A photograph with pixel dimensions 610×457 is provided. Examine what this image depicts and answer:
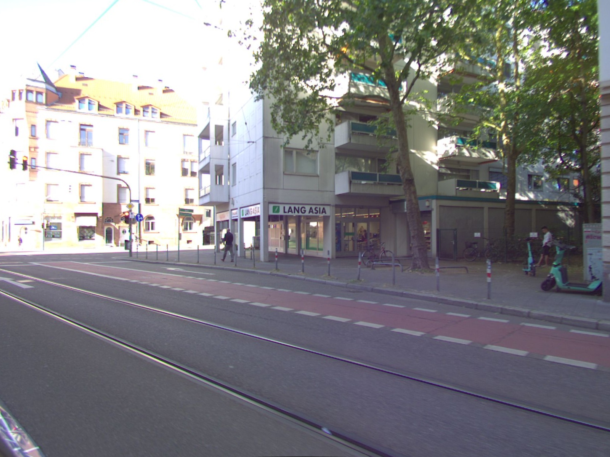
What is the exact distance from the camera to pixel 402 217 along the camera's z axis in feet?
80.0

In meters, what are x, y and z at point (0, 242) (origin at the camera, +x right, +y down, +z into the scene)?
(-37.73, 1.61, 46.89)

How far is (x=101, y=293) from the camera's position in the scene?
9771 mm

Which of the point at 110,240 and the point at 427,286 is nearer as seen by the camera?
the point at 427,286

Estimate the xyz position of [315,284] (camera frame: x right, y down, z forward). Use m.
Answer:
(0.36, 1.82, 12.80)

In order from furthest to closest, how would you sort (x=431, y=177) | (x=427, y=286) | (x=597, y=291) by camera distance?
(x=431, y=177)
(x=427, y=286)
(x=597, y=291)

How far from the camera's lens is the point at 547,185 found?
103 feet

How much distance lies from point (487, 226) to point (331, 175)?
962cm

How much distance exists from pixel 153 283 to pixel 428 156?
65.8ft

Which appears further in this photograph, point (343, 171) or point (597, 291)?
point (343, 171)

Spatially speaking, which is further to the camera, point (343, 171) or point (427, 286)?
point (343, 171)

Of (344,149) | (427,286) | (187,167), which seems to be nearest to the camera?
(427,286)

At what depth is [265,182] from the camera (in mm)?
20719

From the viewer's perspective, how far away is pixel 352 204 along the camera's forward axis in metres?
23.2

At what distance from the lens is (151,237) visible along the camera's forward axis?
1888 inches

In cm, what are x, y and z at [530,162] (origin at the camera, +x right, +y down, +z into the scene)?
(1474, -422, 2497)

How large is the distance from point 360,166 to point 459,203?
20.5ft

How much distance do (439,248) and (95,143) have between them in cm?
4221

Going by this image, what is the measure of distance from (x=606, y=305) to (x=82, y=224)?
158 feet

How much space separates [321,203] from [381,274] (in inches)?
355

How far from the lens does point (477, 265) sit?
57.6ft

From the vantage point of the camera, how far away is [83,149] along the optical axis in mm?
44129

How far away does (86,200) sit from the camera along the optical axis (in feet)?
146
